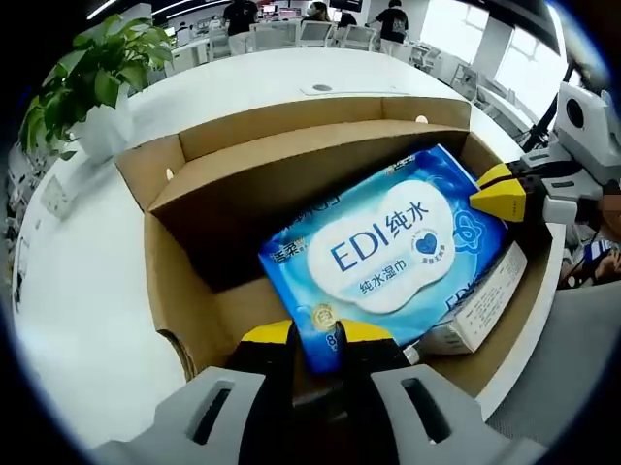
Q1. Is the blue wipes pack at (383, 247) less than 30 cm from the camera? Yes or no?
A1. Yes.

Q2. Is the small white carton at (480, 305) less than 7 cm from the camera? Yes or no?
A2. No.

Q3. Is point (440, 281) less than 20 cm from the camera? Yes or no?
A3. Yes.

